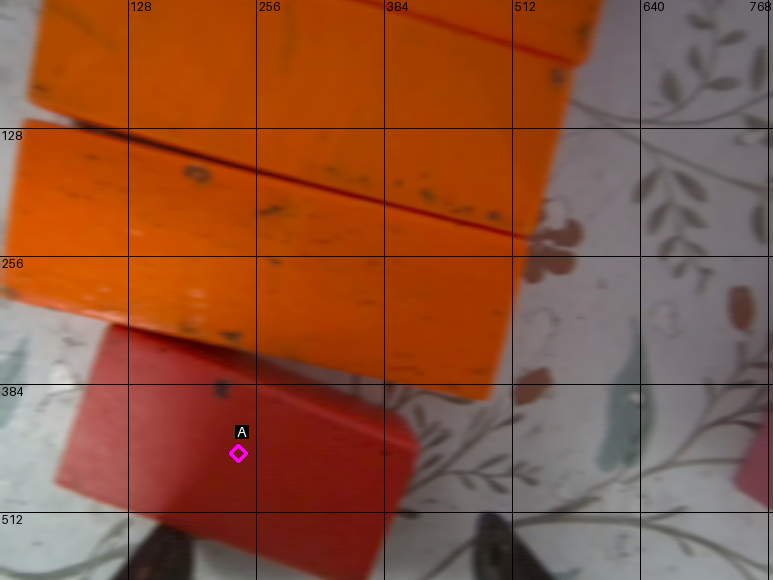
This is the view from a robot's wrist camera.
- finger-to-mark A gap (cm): 3.0
